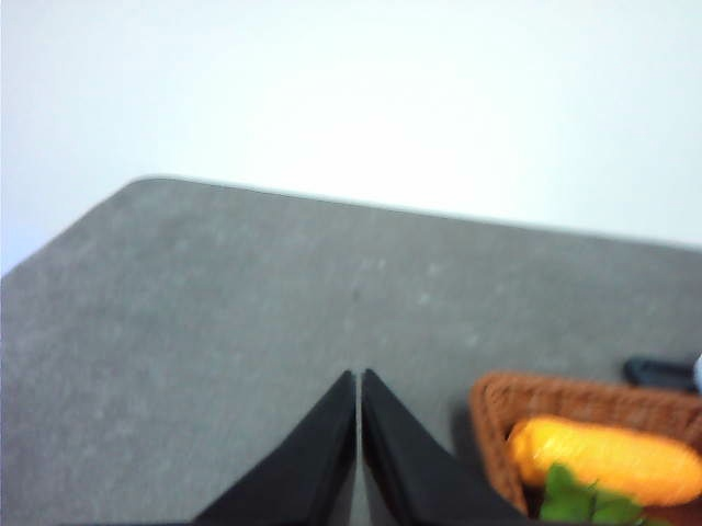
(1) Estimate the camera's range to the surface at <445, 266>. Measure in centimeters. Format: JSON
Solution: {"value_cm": 64.4}
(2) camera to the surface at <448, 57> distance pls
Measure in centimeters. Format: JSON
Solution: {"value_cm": 70.3}
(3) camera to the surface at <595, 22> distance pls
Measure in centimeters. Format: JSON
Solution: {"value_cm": 68.0}
